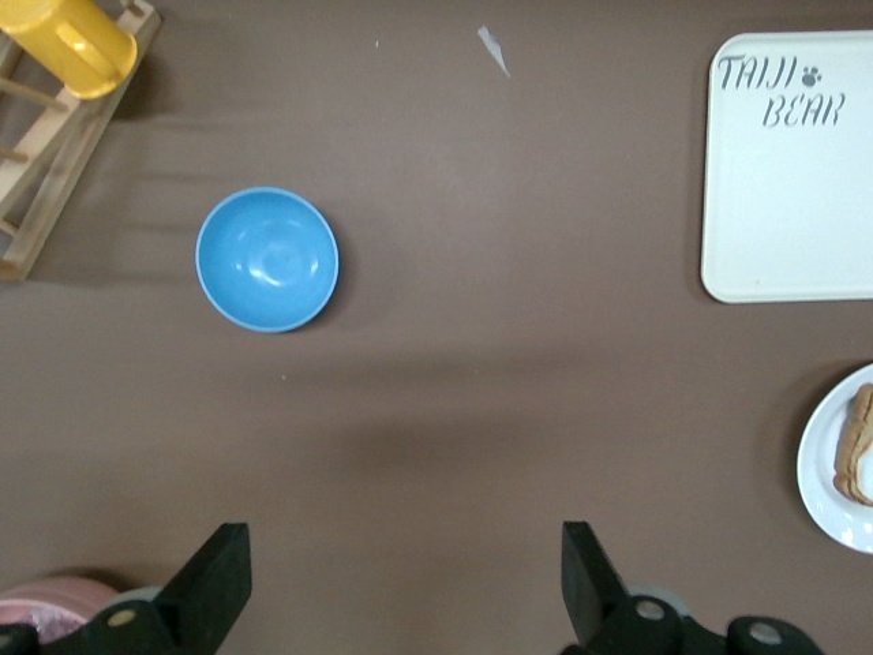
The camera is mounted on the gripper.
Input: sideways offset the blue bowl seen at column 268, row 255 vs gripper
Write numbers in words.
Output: one hundred sixty-four millimetres to the left
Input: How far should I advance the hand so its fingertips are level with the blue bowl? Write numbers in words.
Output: three hundred seventy-six millimetres
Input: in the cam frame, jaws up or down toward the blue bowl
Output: up
